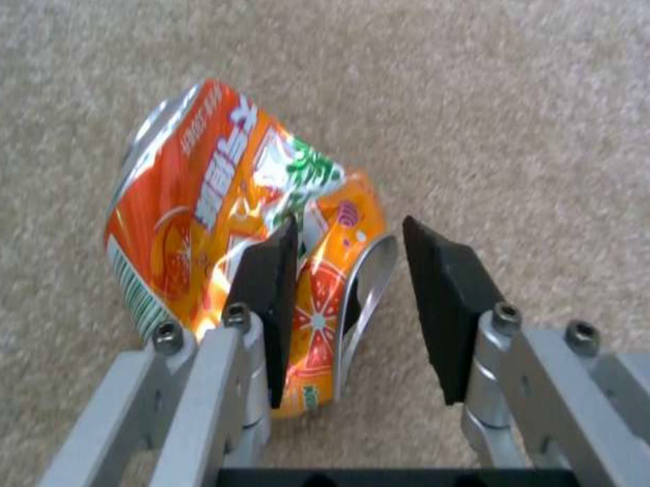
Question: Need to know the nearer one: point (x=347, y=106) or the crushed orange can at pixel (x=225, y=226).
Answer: the crushed orange can at pixel (x=225, y=226)

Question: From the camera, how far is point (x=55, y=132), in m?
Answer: 0.174 m

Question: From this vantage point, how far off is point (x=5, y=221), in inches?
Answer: 6.2 in

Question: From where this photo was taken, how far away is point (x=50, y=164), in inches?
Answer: 6.6 in

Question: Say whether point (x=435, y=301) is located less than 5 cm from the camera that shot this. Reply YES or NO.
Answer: NO

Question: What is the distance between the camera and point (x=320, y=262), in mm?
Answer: 122 mm

